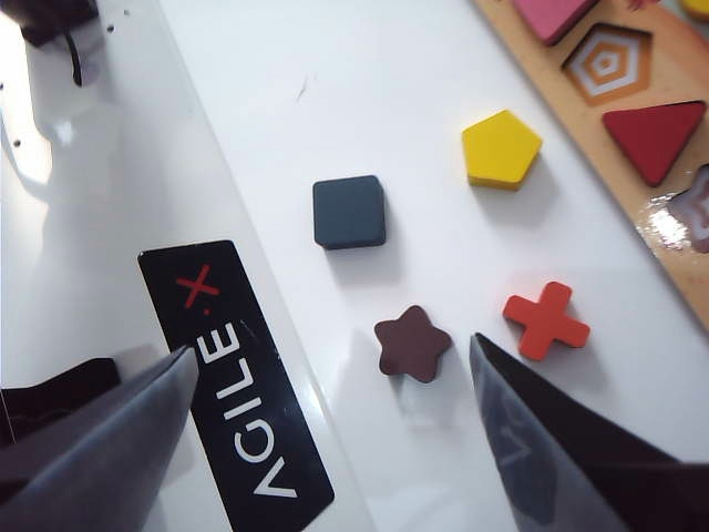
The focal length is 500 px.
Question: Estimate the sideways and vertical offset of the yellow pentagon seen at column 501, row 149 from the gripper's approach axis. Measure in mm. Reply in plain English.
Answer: The alignment correction needed for the yellow pentagon seen at column 501, row 149 in the gripper's own frame is 71 millimeters right and 32 millimeters up.

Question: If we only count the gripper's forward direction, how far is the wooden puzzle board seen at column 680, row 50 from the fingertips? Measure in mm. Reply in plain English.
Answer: The forward distance from the fingertips along the gripper's axis to the wooden puzzle board seen at column 680, row 50 is 106 millimeters.

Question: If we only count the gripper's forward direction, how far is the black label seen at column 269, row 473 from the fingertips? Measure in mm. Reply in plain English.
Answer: The forward distance from the fingertips along the gripper's axis to the black label seen at column 269, row 473 is 92 millimeters.

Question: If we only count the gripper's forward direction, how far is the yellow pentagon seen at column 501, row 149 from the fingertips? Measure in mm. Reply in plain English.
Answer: The forward distance from the fingertips along the gripper's axis to the yellow pentagon seen at column 501, row 149 is 112 millimeters.

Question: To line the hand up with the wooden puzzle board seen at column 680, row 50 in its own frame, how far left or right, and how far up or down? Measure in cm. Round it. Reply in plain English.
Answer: The sideways and vertical offset from the gripper's axis to the wooden puzzle board seen at column 680, row 50 is 14 centimeters right and 7 centimeters up.

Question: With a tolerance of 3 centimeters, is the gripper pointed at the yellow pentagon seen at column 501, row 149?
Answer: no

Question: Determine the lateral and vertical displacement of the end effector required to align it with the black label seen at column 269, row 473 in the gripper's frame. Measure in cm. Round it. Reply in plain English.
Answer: The in-plane displacement from the gripper axis to the black label seen at column 269, row 473 amounts to 4 centimeters left and 14 centimeters down.

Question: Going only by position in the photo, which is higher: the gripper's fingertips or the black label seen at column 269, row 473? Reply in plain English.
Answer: In the photo, the gripper's fingertips appear higher than the black label seen at column 269, row 473.

